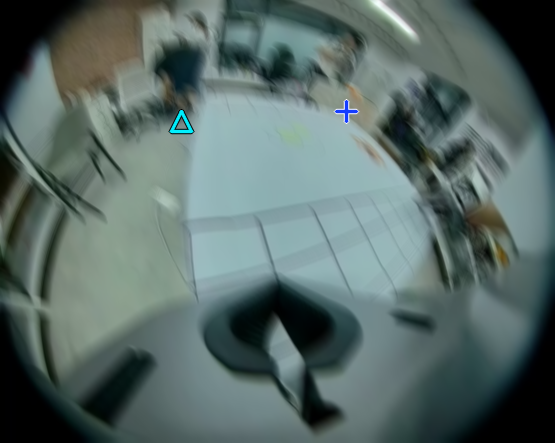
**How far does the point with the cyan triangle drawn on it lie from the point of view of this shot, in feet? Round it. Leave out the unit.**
4

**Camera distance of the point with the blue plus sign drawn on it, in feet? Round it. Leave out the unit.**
4

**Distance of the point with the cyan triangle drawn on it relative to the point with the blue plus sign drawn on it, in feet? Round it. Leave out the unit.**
7

